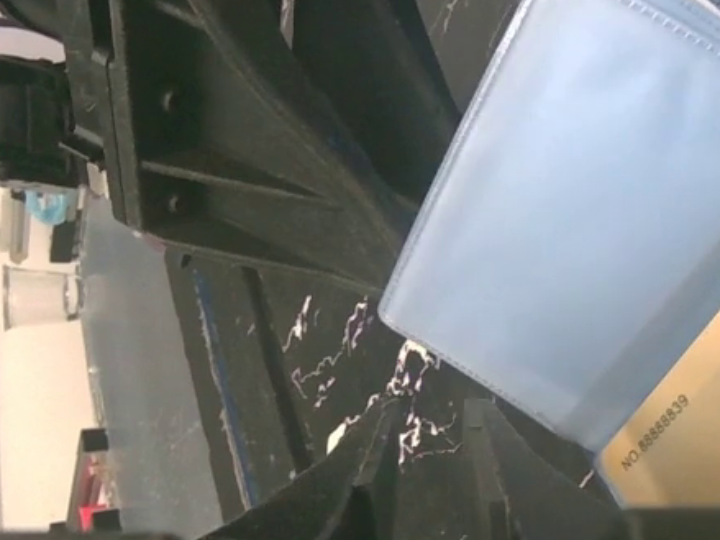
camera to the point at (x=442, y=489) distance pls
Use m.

~0.24 meters

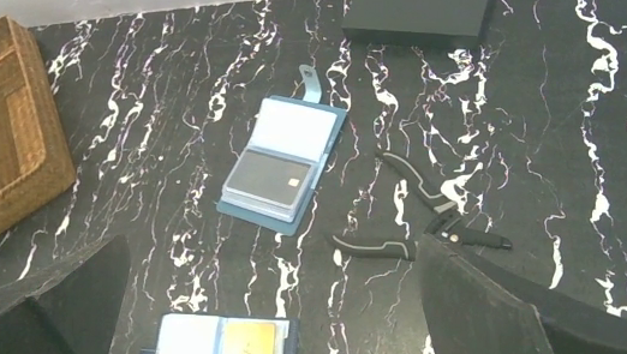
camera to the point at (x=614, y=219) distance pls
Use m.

~0.47 meters

